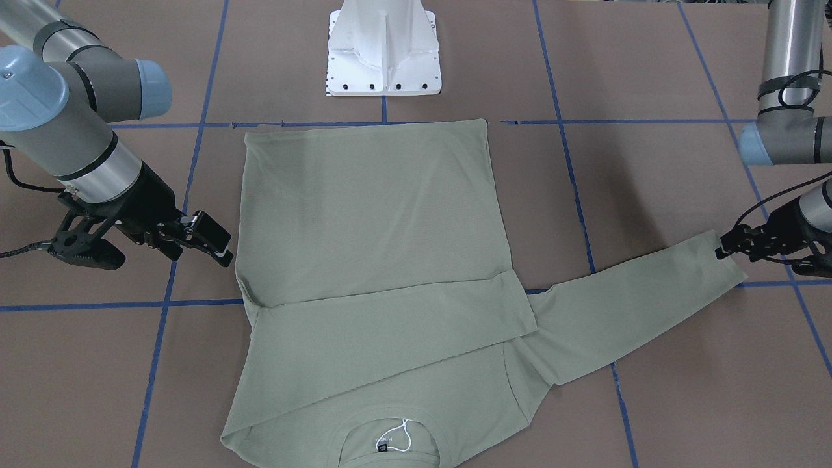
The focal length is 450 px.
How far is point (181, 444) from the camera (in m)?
0.717
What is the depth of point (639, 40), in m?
1.143
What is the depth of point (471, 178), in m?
0.939
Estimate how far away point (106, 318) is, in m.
0.793
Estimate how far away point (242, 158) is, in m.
0.938
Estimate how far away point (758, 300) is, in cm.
86.3
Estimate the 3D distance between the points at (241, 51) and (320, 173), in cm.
40.5
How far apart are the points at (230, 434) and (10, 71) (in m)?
0.561
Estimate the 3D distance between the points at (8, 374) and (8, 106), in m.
0.596
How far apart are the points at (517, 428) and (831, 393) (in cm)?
56.7
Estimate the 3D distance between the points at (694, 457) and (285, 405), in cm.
68.4
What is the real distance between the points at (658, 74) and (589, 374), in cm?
77.0
